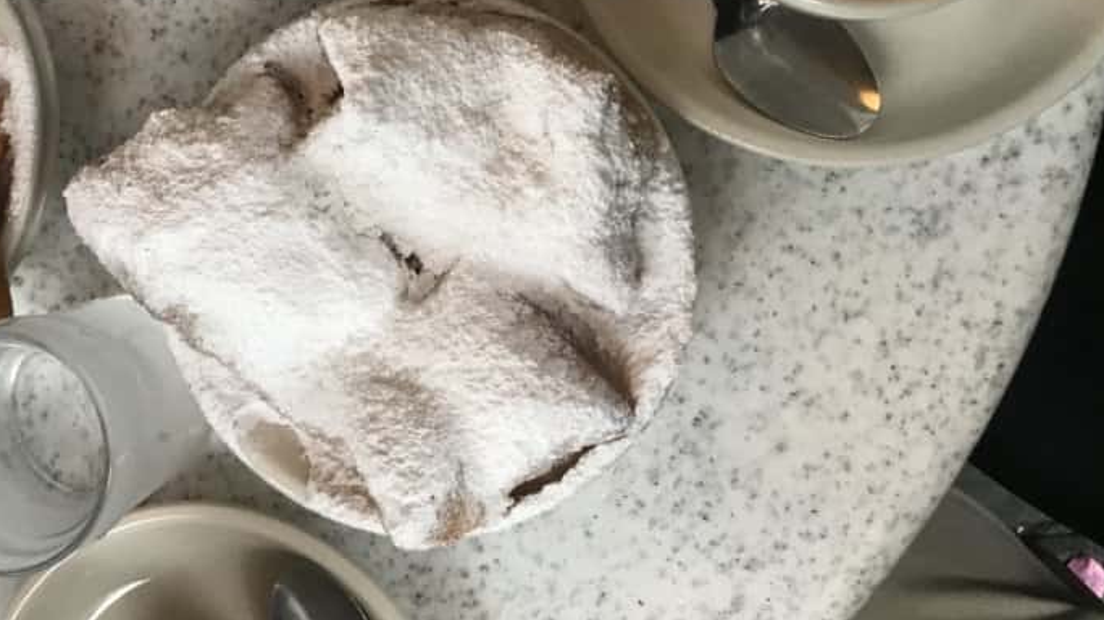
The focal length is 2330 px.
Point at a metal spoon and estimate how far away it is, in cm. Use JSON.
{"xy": [744, 21], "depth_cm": 58.1}
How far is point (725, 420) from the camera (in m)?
0.607
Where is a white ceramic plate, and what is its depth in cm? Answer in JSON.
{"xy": [31, 63], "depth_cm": 62.7}
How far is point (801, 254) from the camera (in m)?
0.602
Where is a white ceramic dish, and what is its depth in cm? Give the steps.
Pixel: (648, 378)
Edge pixels: (384, 532), (557, 21)
Size in the image = √((557 − 384)² + (532 − 21)²) = 539 px
Real size ≈ 13.6 cm
Depth = focal length × real size ÷ size in the image = 2330 × 13.6 ÷ 539 = 58.8 cm
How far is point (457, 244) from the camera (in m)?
0.576
